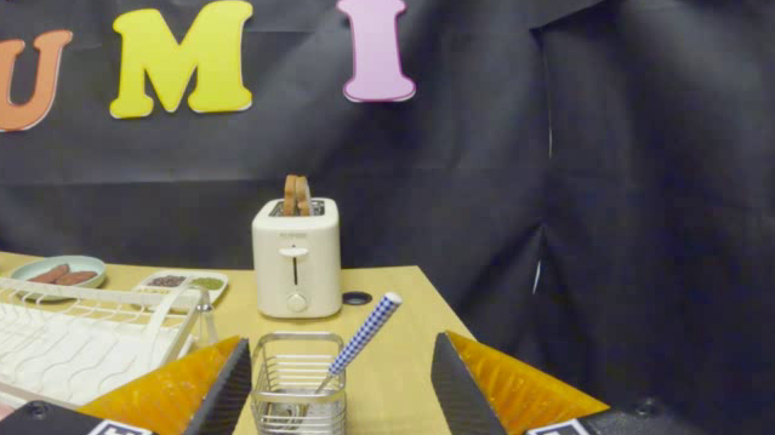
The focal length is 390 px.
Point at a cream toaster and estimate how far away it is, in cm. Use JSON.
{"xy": [294, 236], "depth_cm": 51.3}
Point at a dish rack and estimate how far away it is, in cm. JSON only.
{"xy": [40, 361], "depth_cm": 29.5}
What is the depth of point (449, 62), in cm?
87.2
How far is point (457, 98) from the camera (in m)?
0.881
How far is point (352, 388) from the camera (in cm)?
35.3
